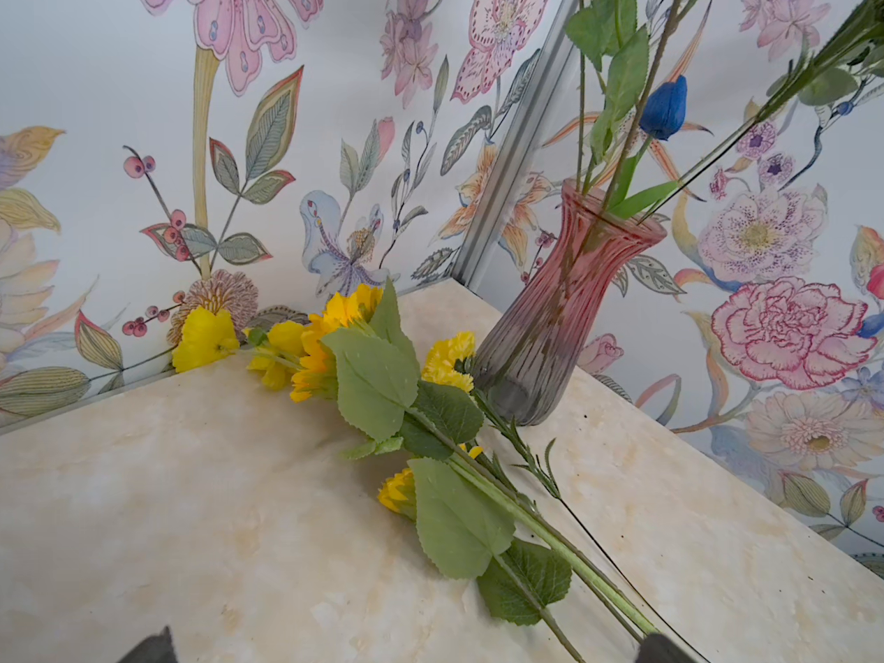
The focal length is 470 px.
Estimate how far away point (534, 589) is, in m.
0.34
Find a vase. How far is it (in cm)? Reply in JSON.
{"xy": [528, 353], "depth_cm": 47.0}
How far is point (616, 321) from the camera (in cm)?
70.0
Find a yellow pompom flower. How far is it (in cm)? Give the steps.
Pixel: (207, 345)
Endpoints: (178, 343), (233, 326)
Apparent span = √((233 - 178)² + (343 - 326)²) = 58 px
Physical span ≈ 4.8 cm
Distance = focal length · physical span / apparent span = 470 · 4.8 / 58 = 38.9 cm
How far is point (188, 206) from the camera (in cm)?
34.3
